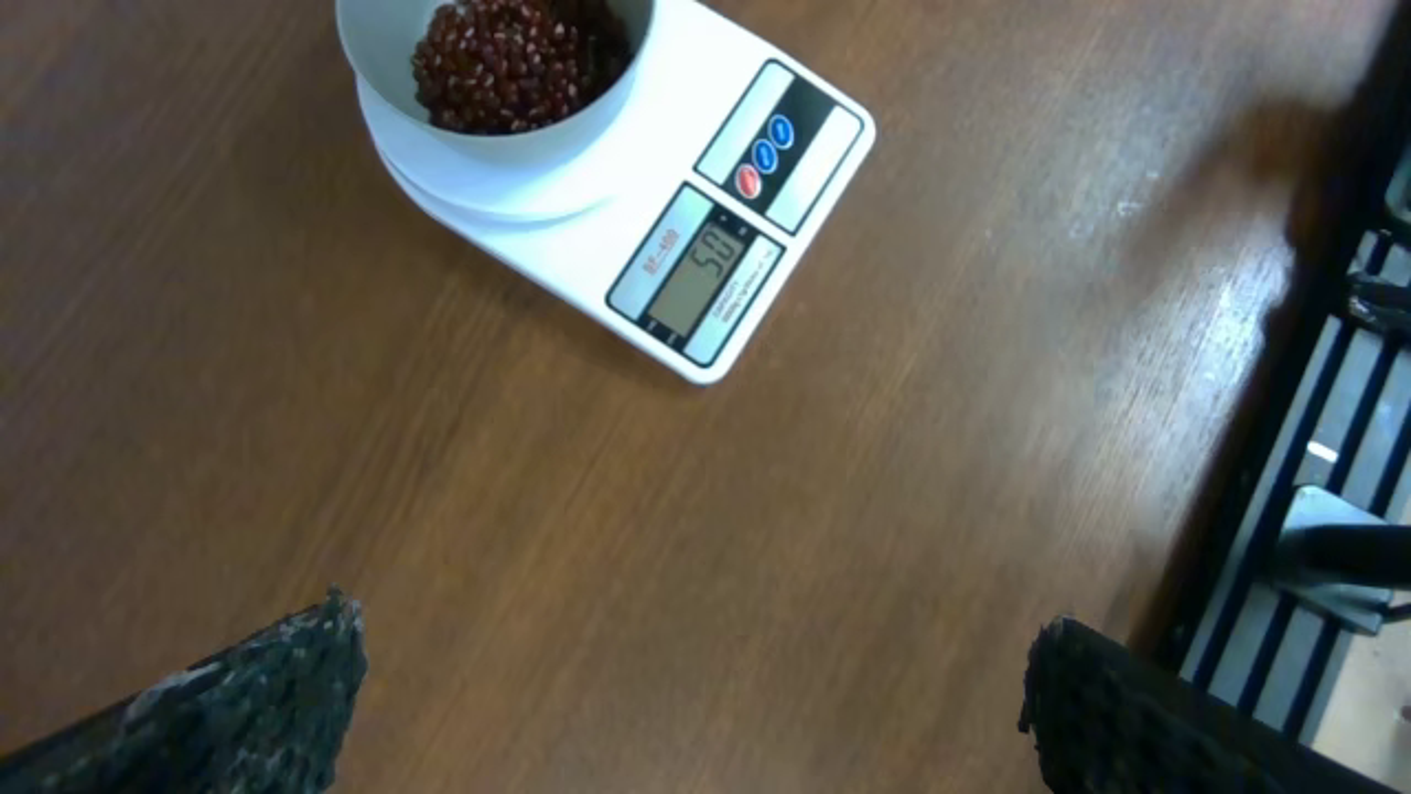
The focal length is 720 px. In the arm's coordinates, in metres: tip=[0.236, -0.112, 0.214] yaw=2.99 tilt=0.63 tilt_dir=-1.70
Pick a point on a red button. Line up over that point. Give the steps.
Red button: pixel (746, 177)
Where the gripper would land: (712, 563)
Error right in the image ≈ 0.015 m
Error up in the image ≈ 0.173 m
Image right, in the arm's axes = (cos(yaw), sin(yaw)) = (cos(2.99), sin(2.99)) = (-0.989, 0.151)
Image up, in the arm's axes = (-sin(yaw), cos(yaw)) = (-0.151, -0.989)
Move = error right × image right + error up × image up = 0.015 × (-0.989, 0.151) + 0.173 × (-0.151, -0.989) = (-0.041, -0.169) m
Goal = tip + move = (0.236, -0.112) + (-0.041, -0.169) = (0.195, -0.281) m
Length of the move = √((-0.041)² + (-0.169)²) = 0.174 m
Lined up before the move (within 0.02 m)? 0.174 ≥ 0.02, so no
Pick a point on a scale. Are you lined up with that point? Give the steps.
Scale: pixel (658, 223)
Where the gripper would land: (712, 563)
Error right in the image ≈ -0.025 m
Error up in the image ≈ 0.149 m
Image right, in the arm's axes = (cos(yaw), sin(yaw)) = (cos(2.99), sin(2.99)) = (-0.989, 0.151)
Image up, in the arm's axes = (-sin(yaw), cos(yaw)) = (-0.151, -0.989)
Move = error right × image right + error up × image up = -0.025 × (-0.989, 0.151) + 0.149 × (-0.151, -0.989) = (0.002, -0.151) m
Goal = tip + move = (0.236, -0.112) + (0.002, -0.151) = (0.238, -0.263) m
Length of the move = √(0.002² + (-0.151)²) = 0.151 m
Lined up (within 0.02 m)? 0.151 ≥ 0.02, so no
